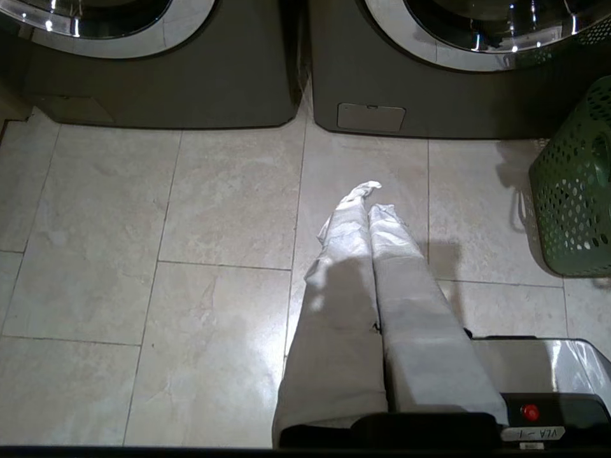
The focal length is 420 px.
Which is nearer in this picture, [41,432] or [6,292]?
[41,432]

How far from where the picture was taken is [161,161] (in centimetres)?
116.2

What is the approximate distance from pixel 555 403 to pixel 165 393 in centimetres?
81.9

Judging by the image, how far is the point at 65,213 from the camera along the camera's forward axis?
3.716 feet

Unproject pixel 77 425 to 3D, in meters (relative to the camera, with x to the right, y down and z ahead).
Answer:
(-0.525, 0.455, 0.974)

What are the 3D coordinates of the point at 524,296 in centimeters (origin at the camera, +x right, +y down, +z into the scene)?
(54.4, 16.8, 99.2)

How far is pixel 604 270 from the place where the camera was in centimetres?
83.6

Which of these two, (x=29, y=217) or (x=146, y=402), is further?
(x=29, y=217)

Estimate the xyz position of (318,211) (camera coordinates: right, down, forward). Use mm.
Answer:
(36, -47, 1090)

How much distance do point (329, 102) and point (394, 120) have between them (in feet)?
0.571

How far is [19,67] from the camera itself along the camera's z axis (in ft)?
3.128

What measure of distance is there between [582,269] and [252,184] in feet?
2.699

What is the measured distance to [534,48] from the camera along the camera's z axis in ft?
2.497

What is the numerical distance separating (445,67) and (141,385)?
0.982 meters

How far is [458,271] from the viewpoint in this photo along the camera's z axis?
102.1 centimetres

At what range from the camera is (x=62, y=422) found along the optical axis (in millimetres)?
979

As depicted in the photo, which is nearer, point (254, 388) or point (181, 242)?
point (254, 388)

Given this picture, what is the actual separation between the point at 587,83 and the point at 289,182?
73.6 centimetres

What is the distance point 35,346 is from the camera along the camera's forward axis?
1036 mm

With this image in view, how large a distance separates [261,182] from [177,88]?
304 mm

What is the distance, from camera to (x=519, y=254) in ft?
3.363
